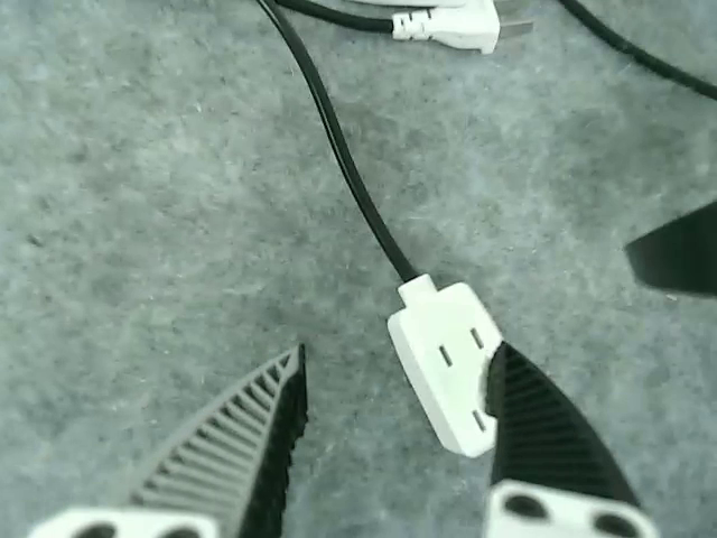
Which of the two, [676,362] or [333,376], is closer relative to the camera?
[333,376]

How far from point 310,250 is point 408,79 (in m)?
0.078

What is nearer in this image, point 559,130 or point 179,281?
point 179,281

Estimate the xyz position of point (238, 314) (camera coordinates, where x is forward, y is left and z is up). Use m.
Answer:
(0.163, 0.038, -0.015)

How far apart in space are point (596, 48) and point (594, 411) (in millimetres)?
152

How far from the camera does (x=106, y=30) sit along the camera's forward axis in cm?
16.9

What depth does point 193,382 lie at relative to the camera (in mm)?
157

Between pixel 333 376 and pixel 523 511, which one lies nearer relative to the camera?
pixel 523 511

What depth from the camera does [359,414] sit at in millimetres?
168

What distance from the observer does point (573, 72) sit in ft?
0.701

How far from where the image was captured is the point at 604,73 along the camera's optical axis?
8.58 inches

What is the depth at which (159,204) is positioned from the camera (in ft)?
0.536

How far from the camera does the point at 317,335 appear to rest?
16.9cm

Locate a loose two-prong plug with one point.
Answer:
[459,22]

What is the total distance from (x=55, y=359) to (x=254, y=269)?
63mm

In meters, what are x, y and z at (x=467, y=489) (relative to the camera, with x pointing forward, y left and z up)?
(0.174, -0.038, -0.075)

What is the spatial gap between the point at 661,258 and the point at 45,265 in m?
0.169

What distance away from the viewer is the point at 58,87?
0.162m
